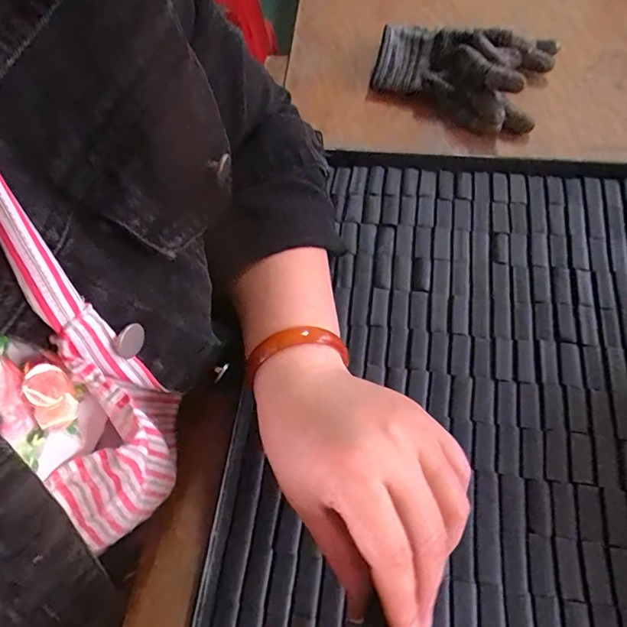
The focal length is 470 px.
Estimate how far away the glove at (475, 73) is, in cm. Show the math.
Edges: (384, 27), (553, 67)
Real size ≈ 17.2 cm
Apparent size = √((553 - 384)² + (67 - 27)²) = 174 px
Distance from the camera = focal length × real size / apparent size = 470 × 17.2 / 174 = 46.5 cm
